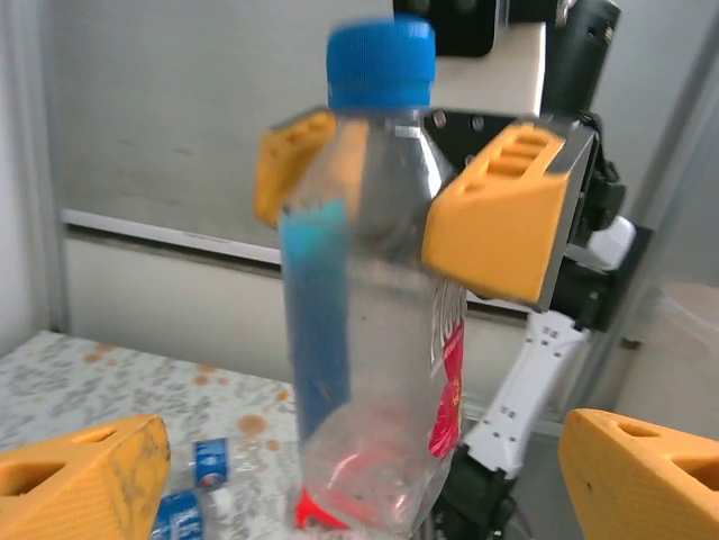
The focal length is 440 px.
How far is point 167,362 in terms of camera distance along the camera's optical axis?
31.98 inches

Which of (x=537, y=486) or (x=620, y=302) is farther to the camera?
(x=537, y=486)

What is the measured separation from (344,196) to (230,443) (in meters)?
0.64

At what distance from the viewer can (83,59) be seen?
74.5 centimetres

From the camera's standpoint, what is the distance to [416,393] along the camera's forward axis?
13.3cm

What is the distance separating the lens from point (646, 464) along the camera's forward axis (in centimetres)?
6.7

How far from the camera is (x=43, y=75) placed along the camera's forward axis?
2.402 feet

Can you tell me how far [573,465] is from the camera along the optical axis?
0.290ft

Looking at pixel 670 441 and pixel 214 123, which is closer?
pixel 670 441

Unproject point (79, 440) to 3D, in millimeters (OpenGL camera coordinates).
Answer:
(-50, -31, -79)

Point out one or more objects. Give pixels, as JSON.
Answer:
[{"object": "clear plastic bottle", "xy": [365, 326]}]

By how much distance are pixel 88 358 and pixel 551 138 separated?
2.838 ft

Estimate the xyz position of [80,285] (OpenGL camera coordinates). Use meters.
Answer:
(-0.568, -0.031, -0.907)

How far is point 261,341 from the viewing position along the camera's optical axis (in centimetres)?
93.7

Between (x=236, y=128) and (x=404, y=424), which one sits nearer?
(x=404, y=424)

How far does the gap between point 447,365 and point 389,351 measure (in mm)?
22

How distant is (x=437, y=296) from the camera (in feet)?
0.41

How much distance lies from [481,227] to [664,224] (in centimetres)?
76.5
